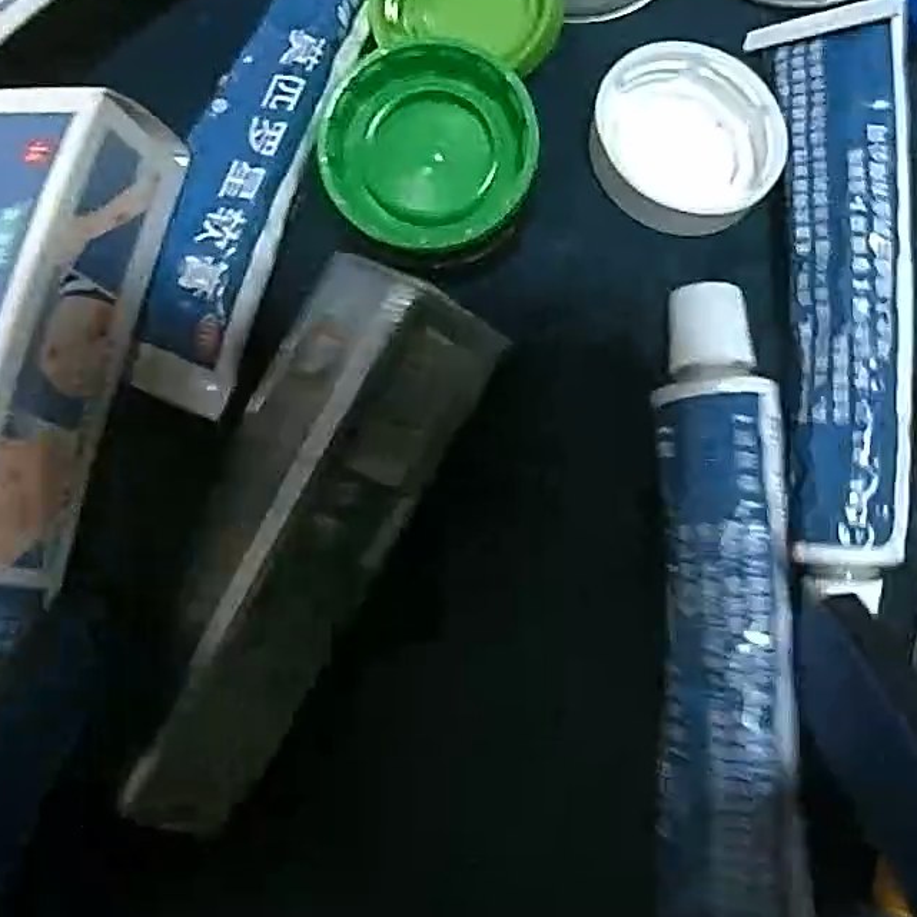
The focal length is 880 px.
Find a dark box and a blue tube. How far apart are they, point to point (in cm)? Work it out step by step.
Dark box: at (316, 535), depth ≈ 10.5 cm
Blue tube: at (723, 667), depth ≈ 10.9 cm
Difference across the image ≈ 5.6 cm
Depth difference = 10.9 − 10.5 = 0.4 cm
Distance = √(difference across the image² + depth difference²) = √(5.6² + 0.4²) = 5.6 cm
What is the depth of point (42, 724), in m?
0.084
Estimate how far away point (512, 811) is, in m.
0.112
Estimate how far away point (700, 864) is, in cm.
10.4
